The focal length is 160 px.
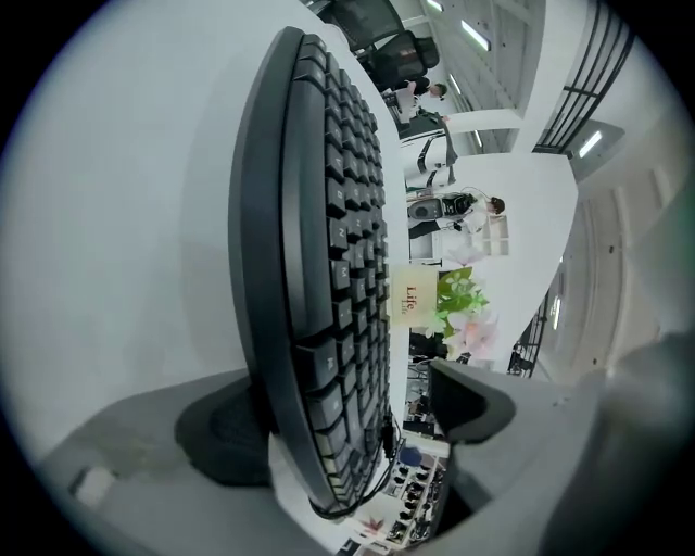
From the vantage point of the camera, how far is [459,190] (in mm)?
2292

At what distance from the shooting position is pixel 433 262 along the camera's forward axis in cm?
245.0

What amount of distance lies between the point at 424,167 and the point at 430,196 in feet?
1.733

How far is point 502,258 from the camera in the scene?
2094mm

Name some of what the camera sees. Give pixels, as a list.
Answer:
- keyboard (325,216)

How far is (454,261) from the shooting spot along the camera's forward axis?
2513mm

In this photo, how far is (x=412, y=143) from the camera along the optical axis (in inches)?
62.06

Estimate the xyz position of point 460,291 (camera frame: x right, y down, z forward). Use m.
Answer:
(0.171, 0.017, 0.228)

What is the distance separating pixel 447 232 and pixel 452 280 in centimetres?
283.6

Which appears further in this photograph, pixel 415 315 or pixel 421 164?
pixel 421 164

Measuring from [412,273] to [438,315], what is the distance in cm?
8.4

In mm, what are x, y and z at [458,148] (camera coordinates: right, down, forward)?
(3014, -3732, 3343)

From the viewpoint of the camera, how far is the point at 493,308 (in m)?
2.259

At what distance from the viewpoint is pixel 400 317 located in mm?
277

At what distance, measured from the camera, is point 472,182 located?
2160 millimetres
